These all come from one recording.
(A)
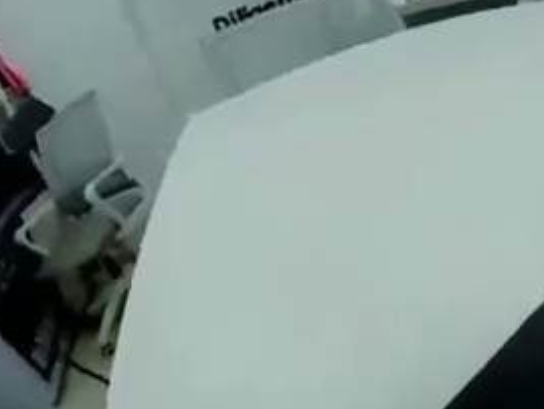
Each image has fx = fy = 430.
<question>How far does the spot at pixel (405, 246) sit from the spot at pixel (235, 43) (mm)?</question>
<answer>813 millimetres</answer>
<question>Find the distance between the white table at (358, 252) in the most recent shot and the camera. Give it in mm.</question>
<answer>243 millimetres</answer>
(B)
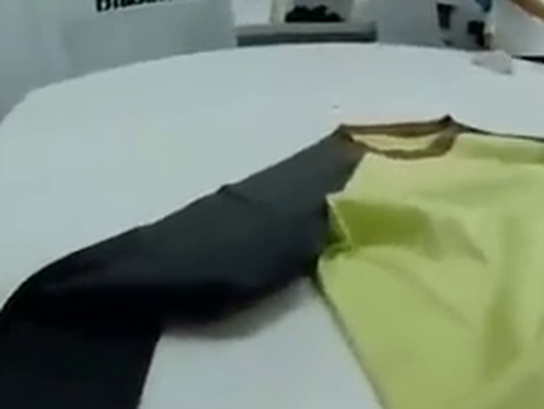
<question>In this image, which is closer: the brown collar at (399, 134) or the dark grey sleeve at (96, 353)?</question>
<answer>The dark grey sleeve</answer>
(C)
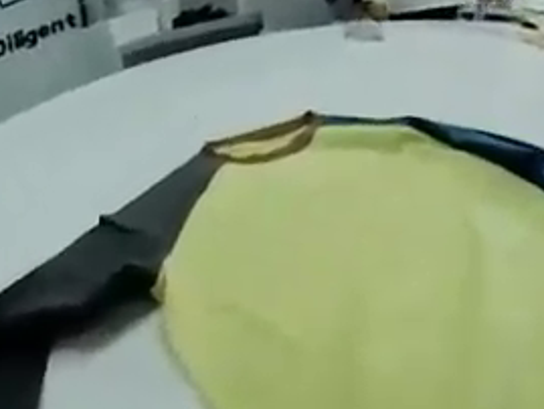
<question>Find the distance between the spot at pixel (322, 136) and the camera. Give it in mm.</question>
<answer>458 millimetres</answer>
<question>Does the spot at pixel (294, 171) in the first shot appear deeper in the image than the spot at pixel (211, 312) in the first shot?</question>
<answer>Yes</answer>
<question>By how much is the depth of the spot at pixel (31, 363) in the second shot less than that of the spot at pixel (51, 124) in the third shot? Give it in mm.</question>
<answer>563 millimetres</answer>
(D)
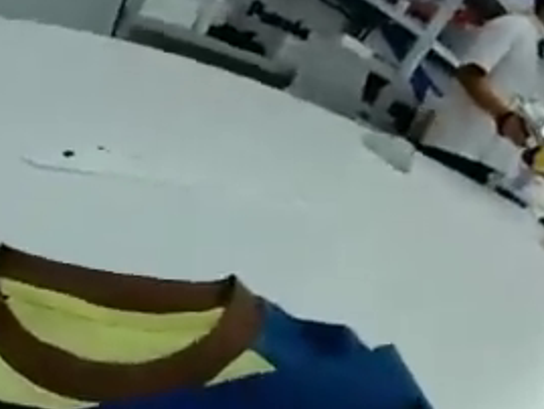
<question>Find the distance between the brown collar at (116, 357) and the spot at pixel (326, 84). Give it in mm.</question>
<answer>2193 millimetres</answer>
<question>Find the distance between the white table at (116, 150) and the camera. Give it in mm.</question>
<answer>331 millimetres</answer>
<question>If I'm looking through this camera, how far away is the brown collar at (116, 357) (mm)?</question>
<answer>155 millimetres</answer>
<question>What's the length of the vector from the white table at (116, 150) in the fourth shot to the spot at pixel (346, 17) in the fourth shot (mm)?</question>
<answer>2801 millimetres</answer>
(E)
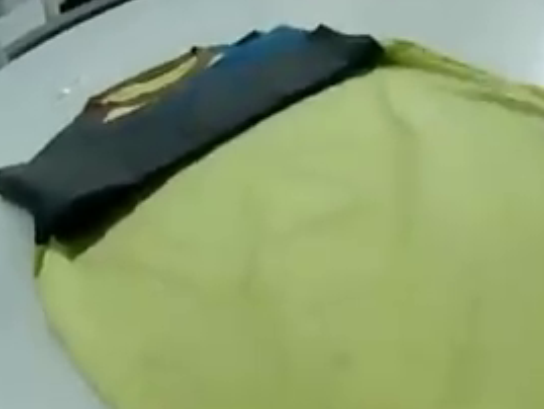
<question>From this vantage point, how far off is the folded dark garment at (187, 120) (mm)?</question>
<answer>300 millimetres</answer>
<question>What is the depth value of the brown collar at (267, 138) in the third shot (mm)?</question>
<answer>473 millimetres</answer>
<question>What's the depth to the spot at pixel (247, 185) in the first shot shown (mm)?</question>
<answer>413 millimetres</answer>
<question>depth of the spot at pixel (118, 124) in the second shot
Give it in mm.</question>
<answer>514 millimetres</answer>
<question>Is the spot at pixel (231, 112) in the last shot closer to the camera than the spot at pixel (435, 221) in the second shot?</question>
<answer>No</answer>
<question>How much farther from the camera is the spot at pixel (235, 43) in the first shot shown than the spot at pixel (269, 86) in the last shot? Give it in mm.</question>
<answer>601 millimetres</answer>
